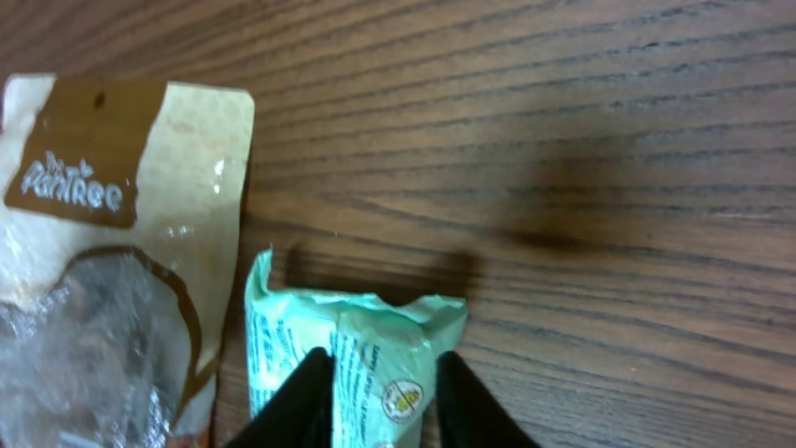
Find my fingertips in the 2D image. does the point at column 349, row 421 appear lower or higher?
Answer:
Lower.
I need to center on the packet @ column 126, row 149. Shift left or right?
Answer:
Left.
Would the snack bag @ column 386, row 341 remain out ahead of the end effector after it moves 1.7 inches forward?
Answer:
No.
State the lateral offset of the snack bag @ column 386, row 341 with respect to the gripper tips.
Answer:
0.1 inches left.
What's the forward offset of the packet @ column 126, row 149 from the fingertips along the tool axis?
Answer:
3.7 inches.
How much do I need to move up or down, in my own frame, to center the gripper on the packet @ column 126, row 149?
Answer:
1.1 inches up.
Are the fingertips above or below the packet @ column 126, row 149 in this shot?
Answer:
Below.
